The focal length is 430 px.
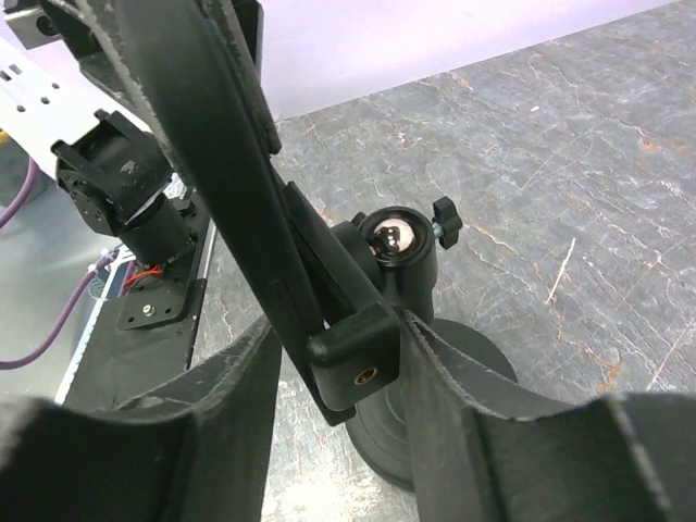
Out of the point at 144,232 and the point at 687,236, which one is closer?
the point at 687,236

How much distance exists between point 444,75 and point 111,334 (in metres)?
0.51

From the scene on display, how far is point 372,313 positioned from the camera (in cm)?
11.1

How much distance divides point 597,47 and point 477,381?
0.59 metres

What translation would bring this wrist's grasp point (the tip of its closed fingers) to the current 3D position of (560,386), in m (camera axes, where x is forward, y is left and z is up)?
(0.119, -0.138, -0.058)

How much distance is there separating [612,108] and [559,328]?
10.96 inches

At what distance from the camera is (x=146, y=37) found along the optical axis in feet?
0.19

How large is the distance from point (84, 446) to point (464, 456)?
0.06 m

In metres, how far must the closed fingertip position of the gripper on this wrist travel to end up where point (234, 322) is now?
0.25

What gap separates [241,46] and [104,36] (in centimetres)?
2.6

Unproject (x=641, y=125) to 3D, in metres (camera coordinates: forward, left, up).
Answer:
(0.404, -0.284, 0.131)

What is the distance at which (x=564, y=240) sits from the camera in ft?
1.12

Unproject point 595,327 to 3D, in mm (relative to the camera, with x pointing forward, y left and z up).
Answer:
(286, -169, -45)

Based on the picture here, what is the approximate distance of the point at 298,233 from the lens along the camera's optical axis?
113mm

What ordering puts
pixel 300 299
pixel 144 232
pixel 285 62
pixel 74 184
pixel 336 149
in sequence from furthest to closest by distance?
pixel 285 62
pixel 336 149
pixel 144 232
pixel 74 184
pixel 300 299

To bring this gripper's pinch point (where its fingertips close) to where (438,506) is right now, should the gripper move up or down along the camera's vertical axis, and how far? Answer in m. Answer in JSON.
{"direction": "down", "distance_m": 0.030}

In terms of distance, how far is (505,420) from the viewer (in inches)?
2.13

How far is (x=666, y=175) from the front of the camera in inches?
14.01

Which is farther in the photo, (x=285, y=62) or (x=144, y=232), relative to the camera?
(x=285, y=62)

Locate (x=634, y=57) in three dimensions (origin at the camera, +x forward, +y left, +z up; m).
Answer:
(0.482, -0.330, 0.234)

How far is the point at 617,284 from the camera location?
30.3cm

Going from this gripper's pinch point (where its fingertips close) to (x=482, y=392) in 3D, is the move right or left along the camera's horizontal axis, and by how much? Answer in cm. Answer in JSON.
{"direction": "right", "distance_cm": 2.8}

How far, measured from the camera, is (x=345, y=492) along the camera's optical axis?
262mm

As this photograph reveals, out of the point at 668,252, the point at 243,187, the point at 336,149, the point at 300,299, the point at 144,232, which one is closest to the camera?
the point at 243,187

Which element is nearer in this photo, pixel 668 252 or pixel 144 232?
pixel 668 252

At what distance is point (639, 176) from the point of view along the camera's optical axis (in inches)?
14.29

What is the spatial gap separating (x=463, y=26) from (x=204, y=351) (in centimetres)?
55.9
